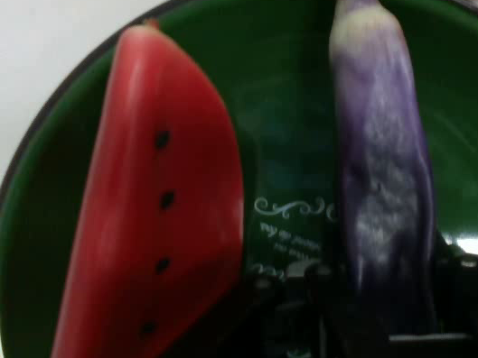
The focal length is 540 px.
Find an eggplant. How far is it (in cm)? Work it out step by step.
Position in the image: (386, 186)
Edges: (338, 155), (427, 150)
Apparent span = sqrt((427 - 338)^2 + (155 - 150)^2) = 89 px
Actual span ≈ 2.7 cm
Distance = focal length * actual span / apparent span = 540 * 2.7 / 89 = 16.4 cm
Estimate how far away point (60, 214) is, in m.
0.196
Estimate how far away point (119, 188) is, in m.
0.125
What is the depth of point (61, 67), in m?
0.208
